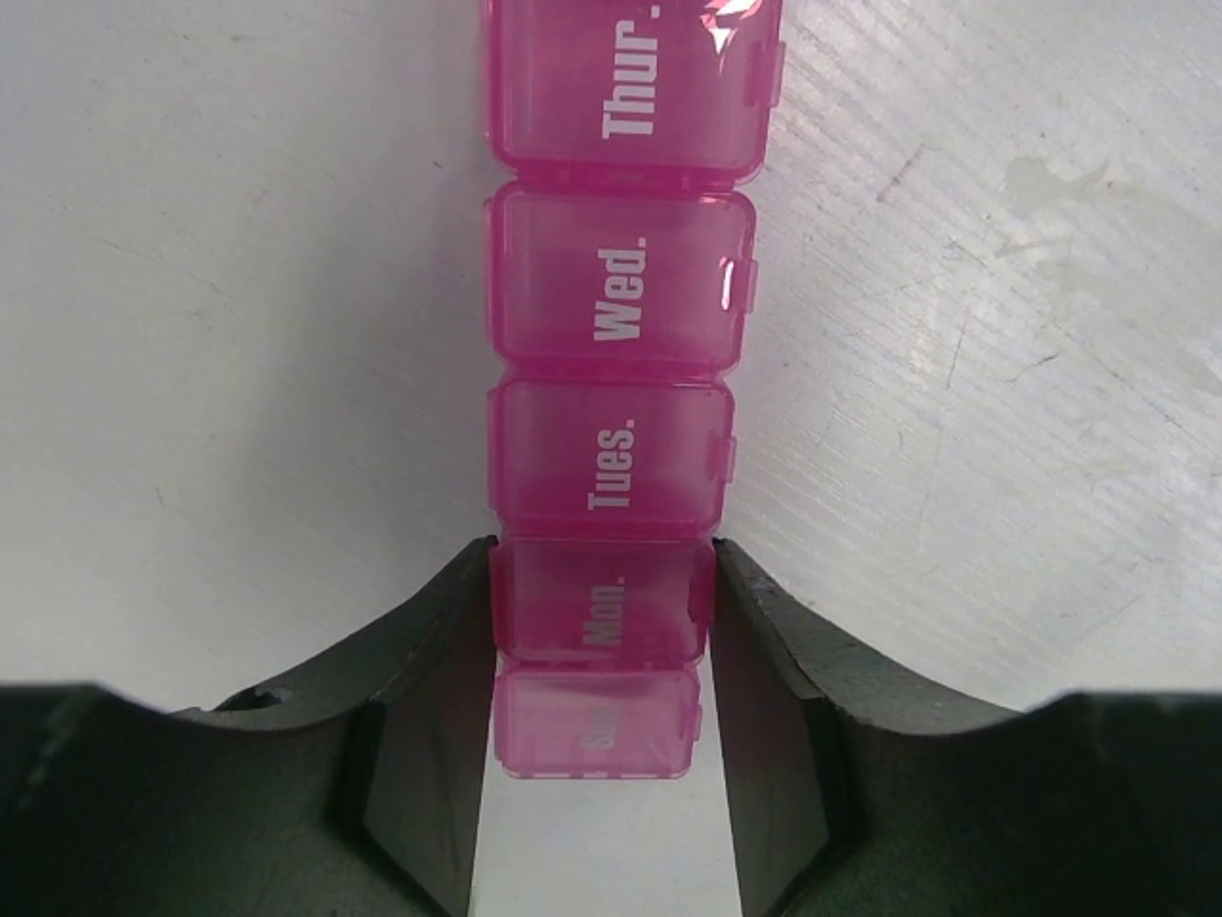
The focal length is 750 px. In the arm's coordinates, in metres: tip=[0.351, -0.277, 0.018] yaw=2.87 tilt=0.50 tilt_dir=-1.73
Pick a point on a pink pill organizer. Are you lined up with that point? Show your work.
Pink pill organizer: at (631, 106)
Where the gripper would land: (607, 556)
Error right in the image ≈ 0.005 m
Error up in the image ≈ 0.080 m
Image right, in the arm's axes = (cos(yaw), sin(yaw)) = (cos(2.87), sin(2.87)) = (-0.963, 0.268)
Image up, in the arm's axes = (-sin(yaw), cos(yaw)) = (-0.268, -0.963)
Move = error right × image right + error up × image up = 0.005 × (-0.963, 0.268) + 0.080 × (-0.268, -0.963) = (-0.026, -0.076) m
Goal = tip + move = (0.351, -0.277) + (-0.026, -0.076) = (0.325, -0.353) m
Distance to move = √((-0.026)² + (-0.076)²) = 0.080 m
Lined up (within 0.02 m)? 0.080 ≥ 0.02, so no
